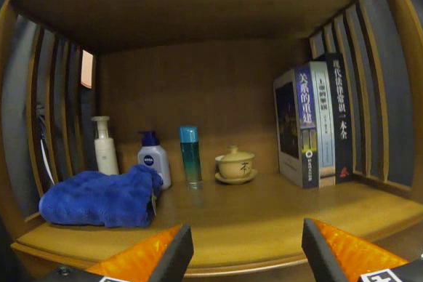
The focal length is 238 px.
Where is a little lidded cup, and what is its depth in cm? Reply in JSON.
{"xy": [235, 163], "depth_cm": 47.5}
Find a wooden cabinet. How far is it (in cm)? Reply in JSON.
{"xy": [209, 77], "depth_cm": 55.1}
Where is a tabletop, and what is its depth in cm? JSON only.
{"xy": [245, 223], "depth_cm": 29.3}
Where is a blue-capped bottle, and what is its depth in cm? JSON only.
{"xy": [154, 156], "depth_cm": 46.2}
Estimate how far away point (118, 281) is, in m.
0.06
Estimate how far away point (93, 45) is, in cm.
43.0
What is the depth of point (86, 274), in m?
0.06
